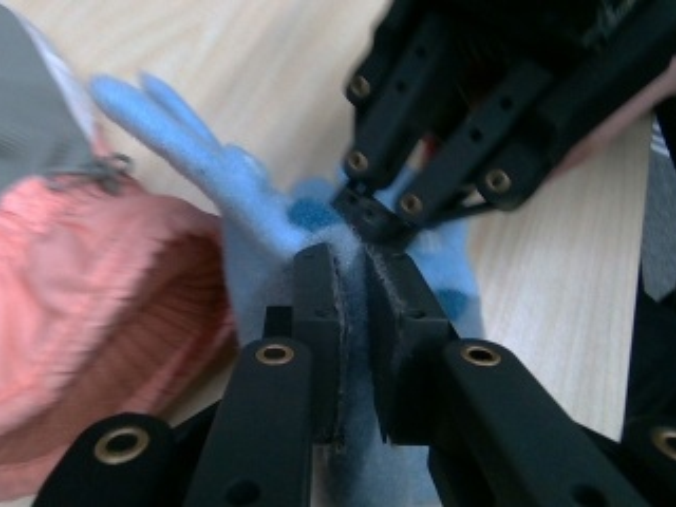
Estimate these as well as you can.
In terms of depth, which comes first from the camera: the spot at pixel <182, 404> or the spot at pixel <77, 87>?
The spot at pixel <182, 404>.

Does the gap between the lens and the spot at pixel <535, 24> exceed 10 inches?
Nope.

Estimate depth: the spot at pixel <603, 83>. Measure in inches.
Approximately 4.1 inches.

Quick one: depth of the spot at pixel <491, 132>? Measure in inches.
Approximately 4.6 inches.

Can you tell how far the spot at pixel <328, 85> is from the camera? Measure in inches.
Approximately 9.1 inches.

distance from camera to the spot at pixel <358, 26>? Measure in inches.
Approximately 10.0 inches.

So how far is the spot at pixel <328, 85> from the spot at pixel <358, 26>? Measure in inches.
Approximately 2.0 inches.

